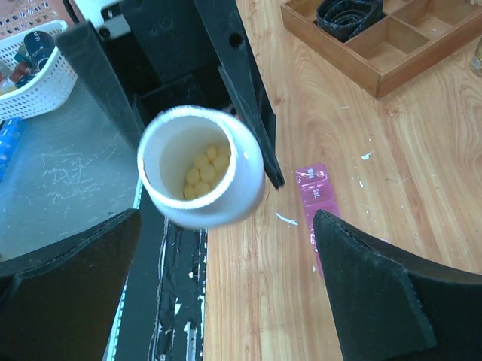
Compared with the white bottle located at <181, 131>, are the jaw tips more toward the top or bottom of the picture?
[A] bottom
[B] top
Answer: A
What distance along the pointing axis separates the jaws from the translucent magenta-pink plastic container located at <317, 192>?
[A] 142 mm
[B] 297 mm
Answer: A
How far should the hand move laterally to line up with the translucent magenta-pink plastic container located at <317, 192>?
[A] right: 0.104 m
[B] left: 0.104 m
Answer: A
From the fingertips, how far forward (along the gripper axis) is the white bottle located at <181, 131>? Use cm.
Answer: 1.8 cm
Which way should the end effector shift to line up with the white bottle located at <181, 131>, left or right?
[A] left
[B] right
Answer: A
